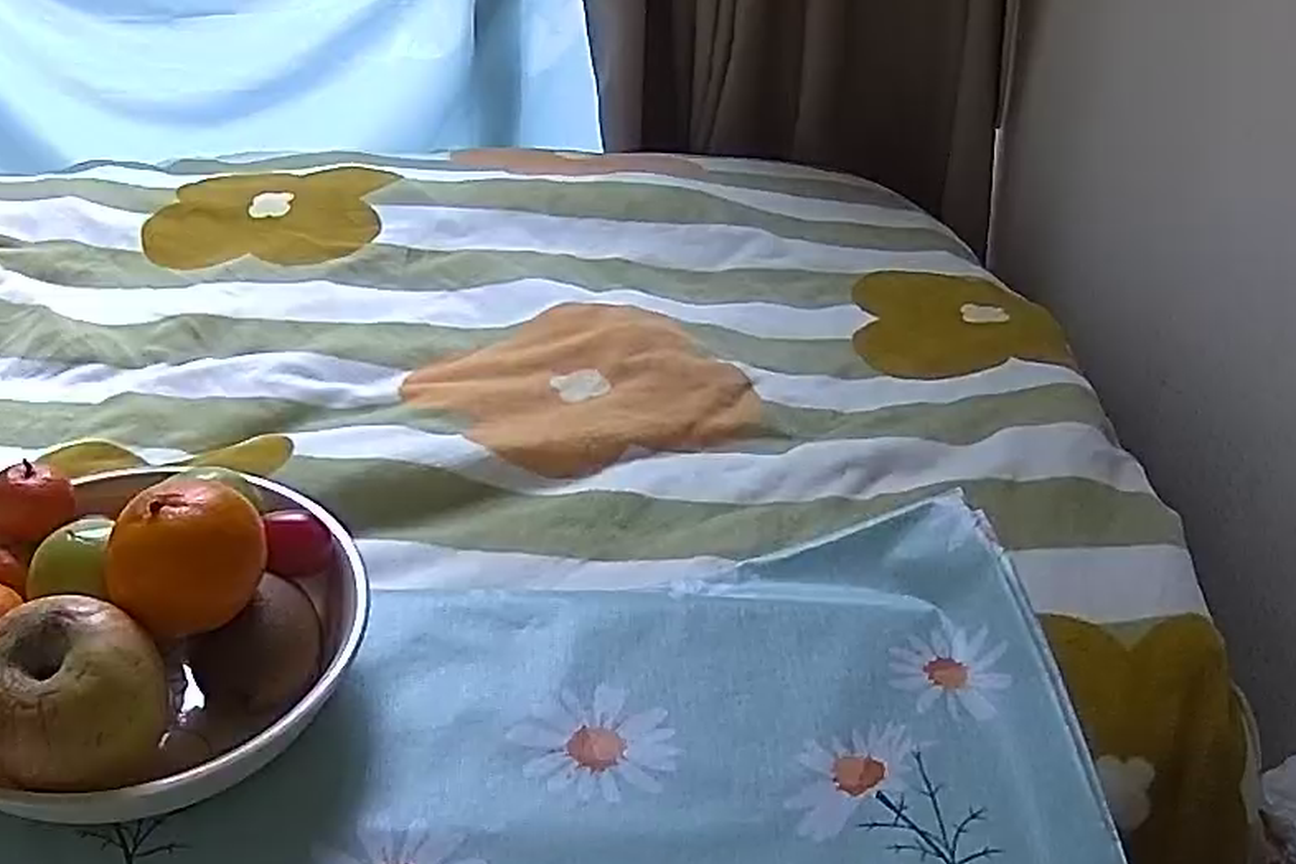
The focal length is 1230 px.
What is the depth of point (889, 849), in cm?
41.2
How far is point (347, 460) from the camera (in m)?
0.886
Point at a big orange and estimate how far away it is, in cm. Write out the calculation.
Position in the image: (190, 548)
Endpoints: (114, 522), (253, 592)
Size in pixels = √((253 − 114)² + (592 − 522)²) = 156 px
Actual size ≈ 5.8 cm
Distance = focal length × actual size ÷ size in pixels = 1230 × 5.8 ÷ 156 = 45.7 cm
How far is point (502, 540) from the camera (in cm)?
84.9
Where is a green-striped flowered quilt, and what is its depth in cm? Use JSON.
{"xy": [530, 368], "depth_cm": 102.4}
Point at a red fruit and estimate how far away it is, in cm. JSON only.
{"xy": [25, 502], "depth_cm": 49.3}
